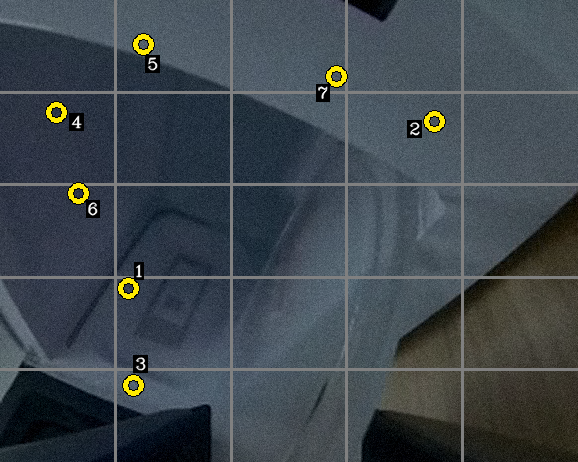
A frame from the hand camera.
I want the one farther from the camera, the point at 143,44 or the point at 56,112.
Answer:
That's the point at 56,112.
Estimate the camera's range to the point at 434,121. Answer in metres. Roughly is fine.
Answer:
Somewhere near 0.06 m.
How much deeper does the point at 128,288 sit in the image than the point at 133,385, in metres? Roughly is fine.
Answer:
0.08 m behind.
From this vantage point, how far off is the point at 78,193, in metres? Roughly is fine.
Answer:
Depth: 0.21 m.
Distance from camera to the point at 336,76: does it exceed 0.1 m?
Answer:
No
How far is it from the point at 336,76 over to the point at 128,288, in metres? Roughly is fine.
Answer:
Looks like 0.34 m.
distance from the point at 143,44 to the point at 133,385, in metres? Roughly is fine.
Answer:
Somewhere around 0.28 m.
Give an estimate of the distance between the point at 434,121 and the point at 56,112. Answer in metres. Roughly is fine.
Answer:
Best guess: 0.19 m.
